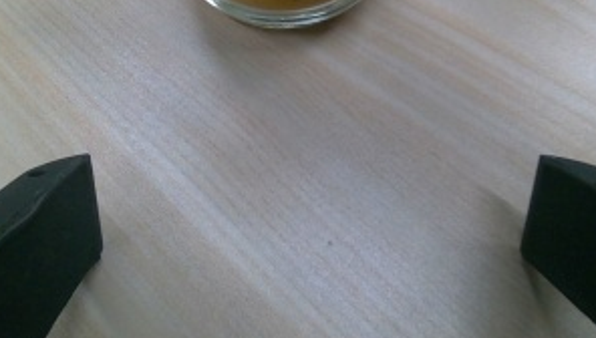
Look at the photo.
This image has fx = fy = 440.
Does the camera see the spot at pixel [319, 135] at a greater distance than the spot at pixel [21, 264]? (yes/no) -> Yes.
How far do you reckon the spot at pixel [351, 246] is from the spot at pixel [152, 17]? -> 2.7 inches.
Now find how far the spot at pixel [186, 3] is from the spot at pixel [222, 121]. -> 1.3 inches.
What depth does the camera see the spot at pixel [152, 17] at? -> 3.8 inches.
